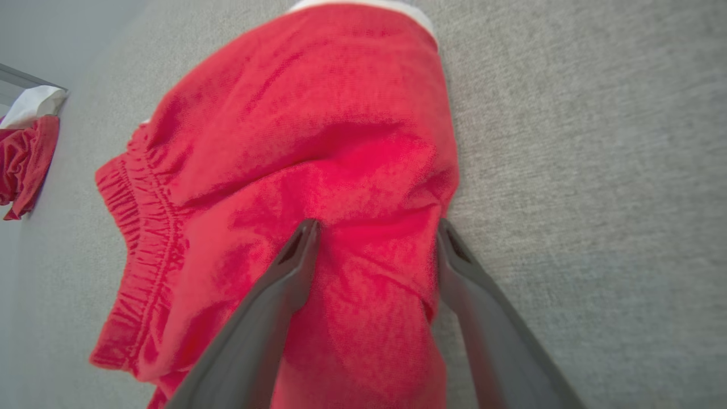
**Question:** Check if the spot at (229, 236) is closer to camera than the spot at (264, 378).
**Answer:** no

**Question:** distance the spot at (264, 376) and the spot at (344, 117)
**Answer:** ~0.076 metres

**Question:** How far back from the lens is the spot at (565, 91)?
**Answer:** ~0.094 metres

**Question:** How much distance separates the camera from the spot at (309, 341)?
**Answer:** ~0.100 metres

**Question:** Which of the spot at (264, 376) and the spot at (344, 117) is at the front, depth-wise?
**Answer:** the spot at (264, 376)

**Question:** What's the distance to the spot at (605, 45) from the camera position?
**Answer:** ~0.091 metres

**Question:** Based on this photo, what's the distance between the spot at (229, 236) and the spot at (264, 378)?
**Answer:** ~0.059 metres

